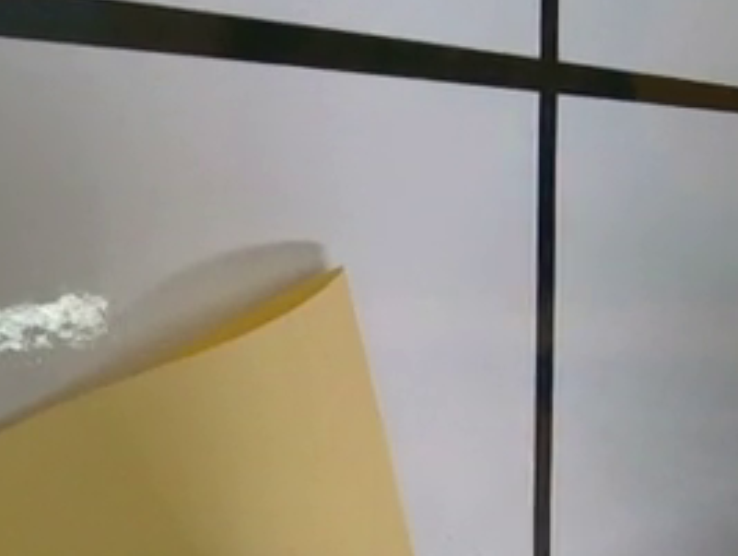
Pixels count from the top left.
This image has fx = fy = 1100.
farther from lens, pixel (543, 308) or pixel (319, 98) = pixel (543, 308)
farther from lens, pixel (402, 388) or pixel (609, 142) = pixel (609, 142)
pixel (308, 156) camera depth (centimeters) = 10.6
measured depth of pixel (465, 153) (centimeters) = 12.5
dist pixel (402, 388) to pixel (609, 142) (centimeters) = 5.0
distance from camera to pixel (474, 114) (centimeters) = 12.6
